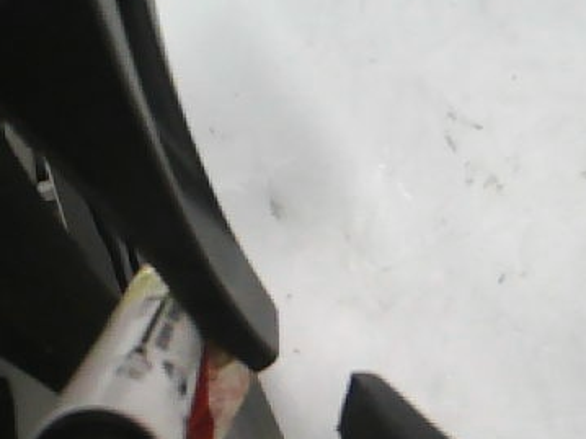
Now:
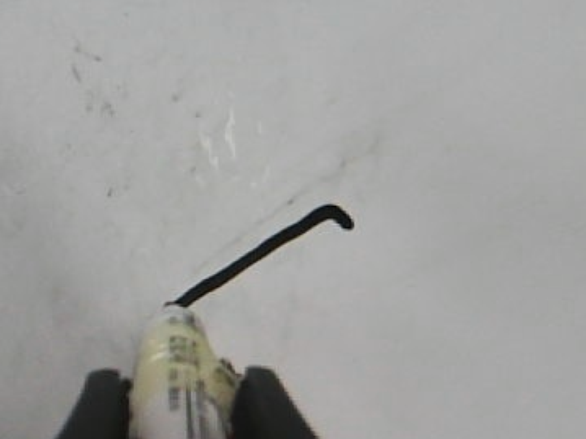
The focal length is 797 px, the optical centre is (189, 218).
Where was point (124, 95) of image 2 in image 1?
[516, 168]
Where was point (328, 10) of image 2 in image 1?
out of view
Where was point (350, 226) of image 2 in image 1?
out of view
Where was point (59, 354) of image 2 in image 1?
out of view
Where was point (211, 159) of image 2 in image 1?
out of view
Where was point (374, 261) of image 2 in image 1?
out of view
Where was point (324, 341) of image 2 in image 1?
out of view
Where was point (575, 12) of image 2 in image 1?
out of view
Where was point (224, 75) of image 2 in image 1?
out of view
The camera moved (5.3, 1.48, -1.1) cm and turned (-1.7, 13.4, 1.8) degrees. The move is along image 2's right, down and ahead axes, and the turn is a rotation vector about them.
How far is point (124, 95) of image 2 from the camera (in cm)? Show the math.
Same point in image 1: (516, 168)
Lens distortion: small
Corrected for the turn = (516, 168) rotated by (1.7, -13.4, -1.8) degrees = (312, 141)
Shift in x = 312 - 124 = 188 px
Pixels from centre = 312 - 189 = 123 px
Depth = (focal length * move right - pixels from centre * move ahead) / shift = (797 * 5.3 - 123 * (-1.1)) / 188 = (4224.1 - (-135.3)) / 188 = 4359.4 / 188 = 23.2 cm
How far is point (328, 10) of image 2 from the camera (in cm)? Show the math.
Same point in image 1: out of view, so can't triangulate
Depth by eye: about 21.6 cm
